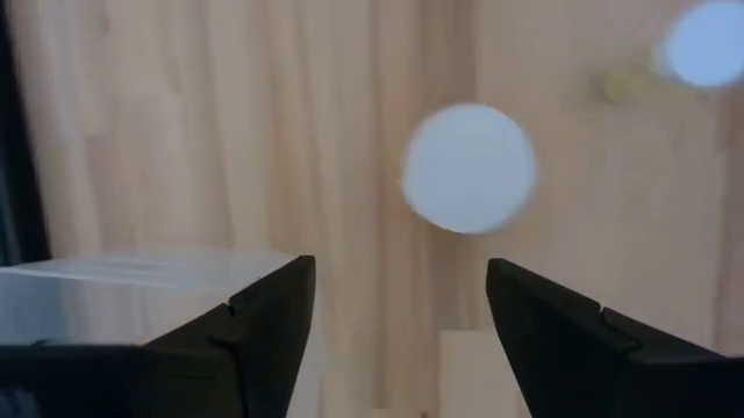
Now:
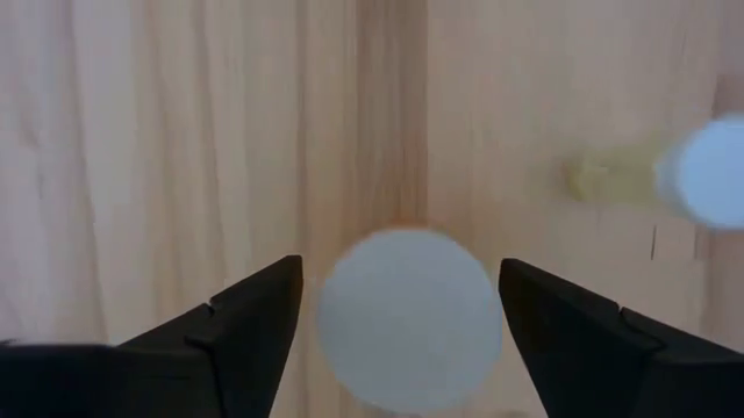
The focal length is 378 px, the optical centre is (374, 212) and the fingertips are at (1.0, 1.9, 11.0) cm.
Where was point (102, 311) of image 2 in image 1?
[233, 235]
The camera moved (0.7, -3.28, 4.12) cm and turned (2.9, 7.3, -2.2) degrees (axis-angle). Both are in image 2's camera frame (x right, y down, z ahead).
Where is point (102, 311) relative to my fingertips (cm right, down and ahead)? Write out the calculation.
In image 1: (233, 235)
Lens distortion: small
Corrected for the turn = (233, 235) rotated by (-2.9, -7.3, 2.2) degrees = (173, 249)
Parallax in x = 173 - 102 = 71 px
Pixels from centre = 173 - 374 = -201 px
Depth = (focal length * move right - pixels from centre * move ahead) / parallax = (378 * 0.7 - (-201) * 4.12) / 71 = (264.6 - (-828.12)) / 71 = 1092.72 / 71 = 15.4 cm
Right of the camera: about -11.3 cm
Down from the camera: about 4.1 cm
Offset = (right, down, depth) - fingertips = (-11.3, 4.1, 15.4) - (1.0, 1.9, 11.0) = (-12.3, 2.2, 4.4) cm
Between the fingers? no
